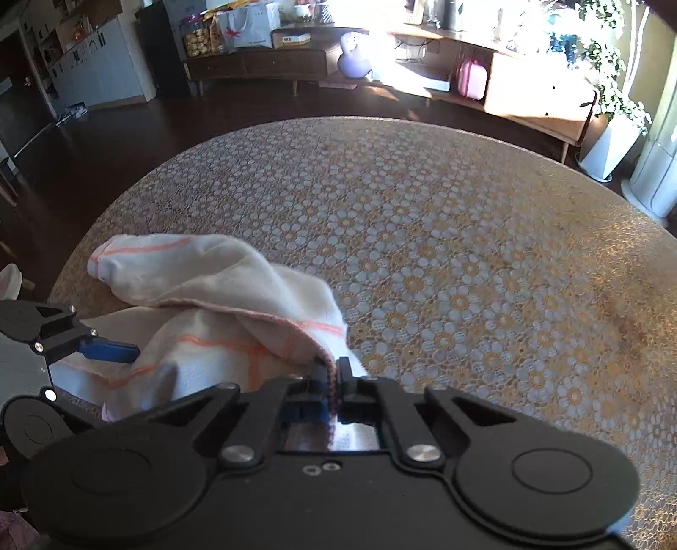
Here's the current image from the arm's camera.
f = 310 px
depth of pixel <356, 53>
Tell me briefly. About 1268 mm.
Work out how far pixel <293, 142> is from pixel <69, 223>. Tell me briefly. About 1693 mm apart.
i need the depth for pixel <69, 223>
Tell me briefly. About 1309 mm from the camera.
camera to pixel <84, 354> longer than camera to pixel <359, 110>? Yes or no? no
Need depth of pixel <328, 176> from the camera. Tell me briefly. 419 mm.
is pixel <293, 142> more distant from the lens than pixel <158, 216>
Yes or no? yes
